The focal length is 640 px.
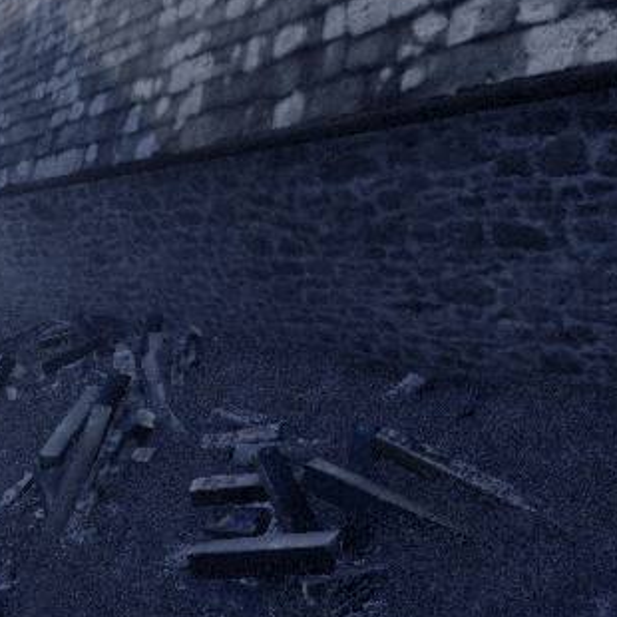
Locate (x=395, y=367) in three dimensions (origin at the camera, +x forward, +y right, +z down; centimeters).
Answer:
(641, 88, 60)

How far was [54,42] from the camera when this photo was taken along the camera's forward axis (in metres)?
8.66

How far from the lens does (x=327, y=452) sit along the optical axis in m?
5.55

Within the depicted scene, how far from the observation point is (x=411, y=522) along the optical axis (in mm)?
4517

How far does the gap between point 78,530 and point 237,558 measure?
194cm

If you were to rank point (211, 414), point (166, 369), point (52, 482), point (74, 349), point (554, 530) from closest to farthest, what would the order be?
point (554, 530)
point (211, 414)
point (52, 482)
point (166, 369)
point (74, 349)

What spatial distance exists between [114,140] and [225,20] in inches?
74.3

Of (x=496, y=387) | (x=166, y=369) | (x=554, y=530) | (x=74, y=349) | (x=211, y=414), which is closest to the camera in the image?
(x=554, y=530)

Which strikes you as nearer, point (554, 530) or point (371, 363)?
point (554, 530)

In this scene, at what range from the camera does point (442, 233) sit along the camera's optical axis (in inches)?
197

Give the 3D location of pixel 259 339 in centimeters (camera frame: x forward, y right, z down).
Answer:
(760, -58, 38)

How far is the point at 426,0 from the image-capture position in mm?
4331

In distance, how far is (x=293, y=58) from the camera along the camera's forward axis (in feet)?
17.0

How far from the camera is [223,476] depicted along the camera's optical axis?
558 centimetres

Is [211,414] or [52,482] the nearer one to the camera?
[211,414]

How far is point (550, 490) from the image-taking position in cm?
421

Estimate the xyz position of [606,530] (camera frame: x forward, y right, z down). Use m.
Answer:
(3.76, 1.79, 1.34)

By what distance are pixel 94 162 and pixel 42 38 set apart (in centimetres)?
304

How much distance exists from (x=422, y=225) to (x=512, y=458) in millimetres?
1932

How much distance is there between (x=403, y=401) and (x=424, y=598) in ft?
7.43

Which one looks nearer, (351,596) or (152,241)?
(351,596)

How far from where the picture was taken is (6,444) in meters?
8.57

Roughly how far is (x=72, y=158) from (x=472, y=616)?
255 inches
